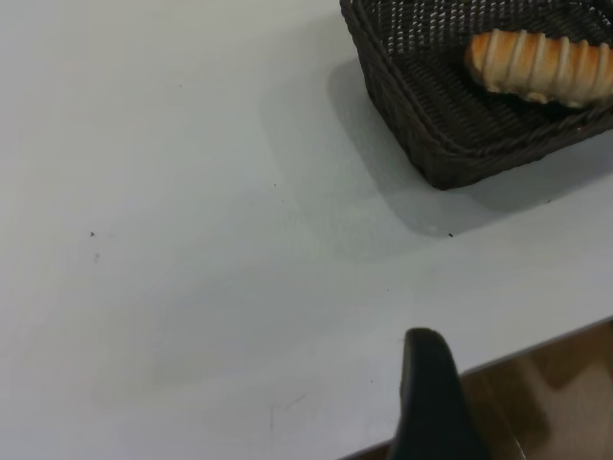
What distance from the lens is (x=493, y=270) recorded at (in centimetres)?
45.2

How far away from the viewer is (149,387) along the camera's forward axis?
42.0cm

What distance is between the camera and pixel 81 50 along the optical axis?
572 mm

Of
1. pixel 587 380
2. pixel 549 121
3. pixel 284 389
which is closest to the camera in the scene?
pixel 284 389

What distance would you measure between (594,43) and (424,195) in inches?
8.86

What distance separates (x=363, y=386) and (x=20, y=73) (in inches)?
17.06

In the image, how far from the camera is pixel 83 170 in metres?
0.509

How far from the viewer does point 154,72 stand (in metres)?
0.557

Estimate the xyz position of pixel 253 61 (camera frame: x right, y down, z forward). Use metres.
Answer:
(-0.057, -0.167, 0.560)

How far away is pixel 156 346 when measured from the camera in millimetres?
434

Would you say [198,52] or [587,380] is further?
[587,380]

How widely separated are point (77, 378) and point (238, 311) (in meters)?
0.123

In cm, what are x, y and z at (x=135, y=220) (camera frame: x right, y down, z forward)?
(-14.6, -1.3, 48.4)

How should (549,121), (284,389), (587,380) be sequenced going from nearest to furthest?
(284,389) < (549,121) < (587,380)

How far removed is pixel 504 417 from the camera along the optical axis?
123.8 cm

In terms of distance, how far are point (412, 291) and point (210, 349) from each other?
0.157m

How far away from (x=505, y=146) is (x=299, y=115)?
0.678ft

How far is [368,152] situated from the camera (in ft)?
1.666

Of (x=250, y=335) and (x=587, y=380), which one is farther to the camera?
(x=587, y=380)

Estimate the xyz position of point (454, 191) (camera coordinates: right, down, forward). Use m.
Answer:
(0.117, -0.038, 0.487)

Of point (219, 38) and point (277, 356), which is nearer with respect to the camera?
point (277, 356)

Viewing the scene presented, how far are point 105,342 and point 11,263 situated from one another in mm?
109

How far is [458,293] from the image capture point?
44.3 centimetres
